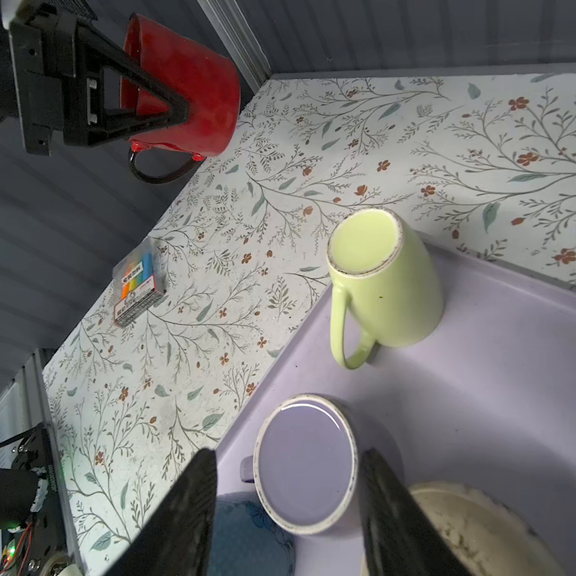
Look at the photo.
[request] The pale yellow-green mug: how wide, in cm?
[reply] 7.8 cm
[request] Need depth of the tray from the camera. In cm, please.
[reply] 21.9 cm
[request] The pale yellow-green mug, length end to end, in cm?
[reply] 11.4 cm
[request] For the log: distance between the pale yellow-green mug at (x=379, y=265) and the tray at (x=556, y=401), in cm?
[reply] 14.9 cm
